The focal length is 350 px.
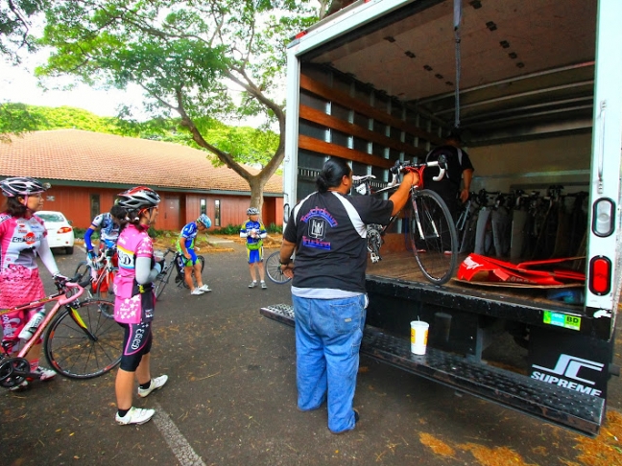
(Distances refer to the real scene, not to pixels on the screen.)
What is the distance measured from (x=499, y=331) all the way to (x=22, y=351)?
3.82 metres

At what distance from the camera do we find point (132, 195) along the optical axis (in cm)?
263

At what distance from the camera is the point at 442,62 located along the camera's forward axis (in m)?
4.45

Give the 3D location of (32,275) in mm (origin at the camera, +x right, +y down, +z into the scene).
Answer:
(-2408, 369, 3032)

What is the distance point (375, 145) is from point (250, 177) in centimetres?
1242

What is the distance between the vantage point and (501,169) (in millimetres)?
7082

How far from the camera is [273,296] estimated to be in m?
6.54

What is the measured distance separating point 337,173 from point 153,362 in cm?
284

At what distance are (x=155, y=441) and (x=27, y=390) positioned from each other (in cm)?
154

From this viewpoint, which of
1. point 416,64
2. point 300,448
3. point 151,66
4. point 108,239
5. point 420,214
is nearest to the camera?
point 300,448

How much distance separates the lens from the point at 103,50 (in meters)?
11.9

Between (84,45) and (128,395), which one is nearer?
(128,395)

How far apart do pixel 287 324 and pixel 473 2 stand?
3.42 m

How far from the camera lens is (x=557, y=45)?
3974 mm

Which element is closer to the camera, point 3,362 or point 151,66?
point 3,362

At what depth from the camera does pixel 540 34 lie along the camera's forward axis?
12.2 ft

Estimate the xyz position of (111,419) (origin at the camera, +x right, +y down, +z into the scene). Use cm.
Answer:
(-153, 143, 269)

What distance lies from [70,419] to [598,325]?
3.60 metres

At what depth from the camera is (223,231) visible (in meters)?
21.1

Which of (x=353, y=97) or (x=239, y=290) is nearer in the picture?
(x=353, y=97)

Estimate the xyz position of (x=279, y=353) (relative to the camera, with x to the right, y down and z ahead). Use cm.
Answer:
(-35, 136, 399)

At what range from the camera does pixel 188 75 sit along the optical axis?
38.1 feet

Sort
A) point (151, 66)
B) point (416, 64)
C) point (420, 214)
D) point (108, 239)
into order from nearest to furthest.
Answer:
point (420, 214)
point (416, 64)
point (108, 239)
point (151, 66)
